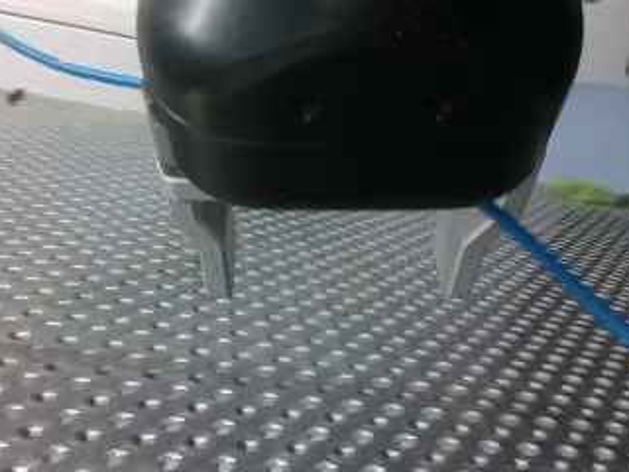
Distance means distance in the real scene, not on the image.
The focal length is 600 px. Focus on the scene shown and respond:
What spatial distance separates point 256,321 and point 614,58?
4.659 ft

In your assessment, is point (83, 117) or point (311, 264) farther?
point (83, 117)

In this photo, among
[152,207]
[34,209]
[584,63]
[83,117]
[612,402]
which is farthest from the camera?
[584,63]

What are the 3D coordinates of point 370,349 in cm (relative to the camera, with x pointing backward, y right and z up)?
(-32.1, 3.0, -6.1)

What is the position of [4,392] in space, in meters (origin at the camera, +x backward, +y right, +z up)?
(-0.229, -0.121, -0.061)

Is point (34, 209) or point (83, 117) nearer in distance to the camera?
point (34, 209)

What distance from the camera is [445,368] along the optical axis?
12.70 inches

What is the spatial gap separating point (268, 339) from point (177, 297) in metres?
0.058

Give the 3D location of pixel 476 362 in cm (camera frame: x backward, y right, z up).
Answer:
(-33.3, 9.0, -7.1)

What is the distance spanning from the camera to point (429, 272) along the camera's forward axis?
1.439ft

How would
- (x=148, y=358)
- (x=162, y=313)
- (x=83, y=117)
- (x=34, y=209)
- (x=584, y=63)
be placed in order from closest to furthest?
(x=148, y=358), (x=162, y=313), (x=34, y=209), (x=83, y=117), (x=584, y=63)

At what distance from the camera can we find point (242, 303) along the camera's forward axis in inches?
13.16

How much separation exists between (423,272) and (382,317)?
9.1cm

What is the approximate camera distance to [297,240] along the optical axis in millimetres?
438

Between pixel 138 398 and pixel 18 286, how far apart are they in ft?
0.345

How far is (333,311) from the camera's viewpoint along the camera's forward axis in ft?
1.149

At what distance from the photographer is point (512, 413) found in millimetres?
295

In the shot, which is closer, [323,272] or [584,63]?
[323,272]

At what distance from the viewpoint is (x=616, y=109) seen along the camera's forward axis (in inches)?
44.89

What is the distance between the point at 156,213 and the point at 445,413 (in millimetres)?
247

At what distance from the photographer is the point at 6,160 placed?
455 millimetres

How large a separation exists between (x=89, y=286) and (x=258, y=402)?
11.9 cm

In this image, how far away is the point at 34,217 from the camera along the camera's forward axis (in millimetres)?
374
